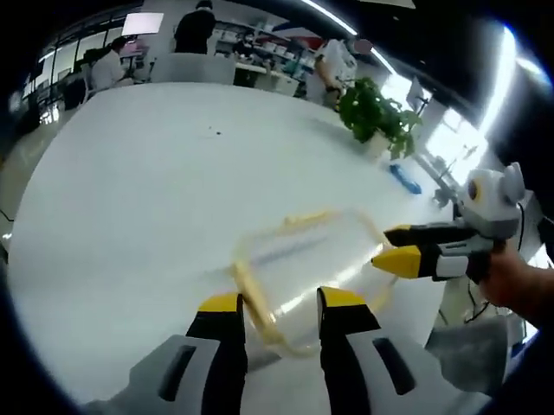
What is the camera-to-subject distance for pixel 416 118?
0.536 meters

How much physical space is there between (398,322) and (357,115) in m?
0.665

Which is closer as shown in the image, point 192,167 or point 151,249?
point 151,249

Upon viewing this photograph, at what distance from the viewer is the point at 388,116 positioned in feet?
1.706

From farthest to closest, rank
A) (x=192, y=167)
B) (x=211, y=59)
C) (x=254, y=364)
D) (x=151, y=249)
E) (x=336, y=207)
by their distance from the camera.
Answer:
(x=211, y=59)
(x=336, y=207)
(x=192, y=167)
(x=151, y=249)
(x=254, y=364)

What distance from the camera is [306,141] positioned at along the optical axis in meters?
0.512

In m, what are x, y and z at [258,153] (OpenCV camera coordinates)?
(-0.049, -0.111, 0.363)

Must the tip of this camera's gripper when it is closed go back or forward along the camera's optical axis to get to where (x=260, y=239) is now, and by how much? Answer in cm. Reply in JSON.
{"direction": "forward", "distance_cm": 9.3}

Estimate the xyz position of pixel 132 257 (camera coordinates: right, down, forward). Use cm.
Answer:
(-15.9, 5.3, 14.2)

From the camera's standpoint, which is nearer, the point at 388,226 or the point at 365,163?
the point at 388,226

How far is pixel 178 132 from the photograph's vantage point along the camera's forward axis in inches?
12.59

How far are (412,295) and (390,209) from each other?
0.241m

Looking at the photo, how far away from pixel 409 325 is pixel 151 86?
1077 millimetres

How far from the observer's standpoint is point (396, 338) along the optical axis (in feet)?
0.585

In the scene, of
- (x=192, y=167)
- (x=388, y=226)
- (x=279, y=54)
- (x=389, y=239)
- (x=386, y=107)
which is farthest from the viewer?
(x=279, y=54)

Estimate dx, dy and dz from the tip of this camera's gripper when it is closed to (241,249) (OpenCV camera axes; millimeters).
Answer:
(-43, -3, 76)

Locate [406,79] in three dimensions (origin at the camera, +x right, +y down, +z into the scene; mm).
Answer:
(3436, -3539, 3263)

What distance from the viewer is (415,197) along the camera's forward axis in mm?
613

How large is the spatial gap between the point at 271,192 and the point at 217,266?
0.152 metres

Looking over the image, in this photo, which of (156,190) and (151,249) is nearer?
(151,249)

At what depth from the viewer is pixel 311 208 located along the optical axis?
11.90 inches

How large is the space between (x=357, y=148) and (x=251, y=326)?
2.399ft

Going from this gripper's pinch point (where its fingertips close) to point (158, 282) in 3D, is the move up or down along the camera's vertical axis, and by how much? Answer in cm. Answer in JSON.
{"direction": "down", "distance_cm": 2.3}

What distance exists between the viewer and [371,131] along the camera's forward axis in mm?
586

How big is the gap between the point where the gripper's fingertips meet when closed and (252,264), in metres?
0.073

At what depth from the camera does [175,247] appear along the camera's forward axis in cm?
17.3

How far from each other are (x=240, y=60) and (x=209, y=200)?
4062 mm
